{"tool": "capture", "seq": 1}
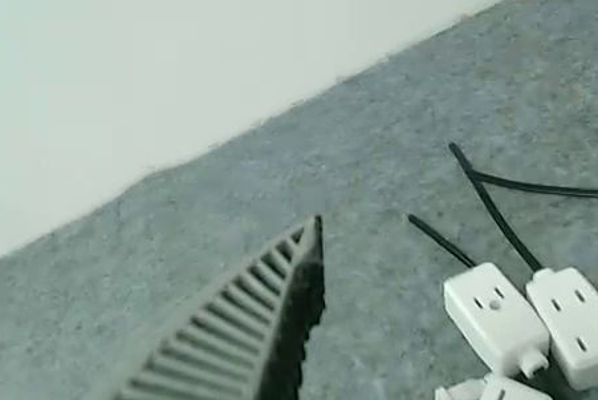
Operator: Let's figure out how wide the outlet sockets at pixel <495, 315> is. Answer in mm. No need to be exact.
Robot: 47 mm
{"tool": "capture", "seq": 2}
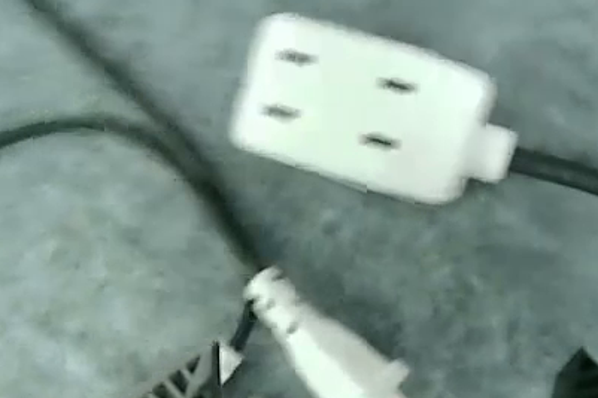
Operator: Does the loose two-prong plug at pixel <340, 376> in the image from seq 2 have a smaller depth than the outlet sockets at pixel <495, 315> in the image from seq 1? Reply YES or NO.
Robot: YES
